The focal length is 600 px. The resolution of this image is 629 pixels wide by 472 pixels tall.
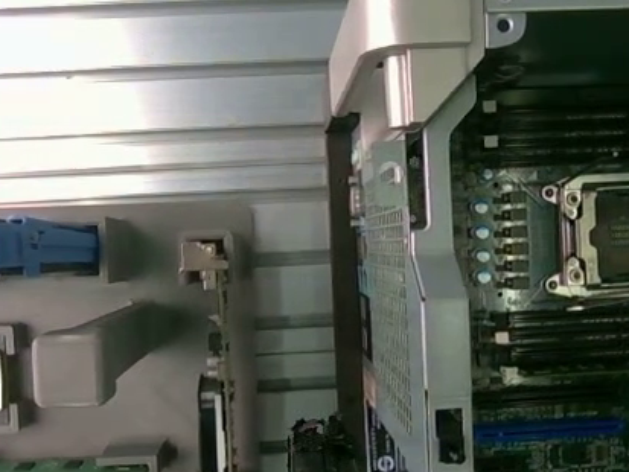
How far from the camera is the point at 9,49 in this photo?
14.55 inches

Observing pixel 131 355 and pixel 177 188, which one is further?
pixel 177 188

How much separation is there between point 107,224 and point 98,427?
5.18 inches

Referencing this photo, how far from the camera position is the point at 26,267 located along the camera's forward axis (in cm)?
23.8

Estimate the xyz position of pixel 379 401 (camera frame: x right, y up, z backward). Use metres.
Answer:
(0.034, -0.086, -0.309)

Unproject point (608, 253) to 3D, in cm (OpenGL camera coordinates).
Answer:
(17.9, -1.1, -36.9)

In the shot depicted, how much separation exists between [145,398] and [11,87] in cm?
21.1

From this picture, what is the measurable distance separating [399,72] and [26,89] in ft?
0.851

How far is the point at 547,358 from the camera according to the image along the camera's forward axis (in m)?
0.365

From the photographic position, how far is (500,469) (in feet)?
1.197

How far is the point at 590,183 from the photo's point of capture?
0.369 metres

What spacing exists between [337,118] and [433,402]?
0.178 m

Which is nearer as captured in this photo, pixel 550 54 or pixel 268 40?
pixel 550 54

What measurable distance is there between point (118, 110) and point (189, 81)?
0.048 metres

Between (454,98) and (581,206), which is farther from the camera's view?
(581,206)

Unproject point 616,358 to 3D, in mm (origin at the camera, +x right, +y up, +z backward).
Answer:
(185, -75, -369)

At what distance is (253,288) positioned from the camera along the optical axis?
374mm

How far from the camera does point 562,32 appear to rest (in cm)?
24.9

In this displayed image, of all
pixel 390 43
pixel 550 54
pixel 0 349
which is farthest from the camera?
pixel 0 349

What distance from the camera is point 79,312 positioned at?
0.363 metres

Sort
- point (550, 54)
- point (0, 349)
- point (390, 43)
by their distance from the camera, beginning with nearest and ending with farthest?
point (390, 43) < point (550, 54) < point (0, 349)

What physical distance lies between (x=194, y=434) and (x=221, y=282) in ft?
0.425

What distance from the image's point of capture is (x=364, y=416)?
36.2cm
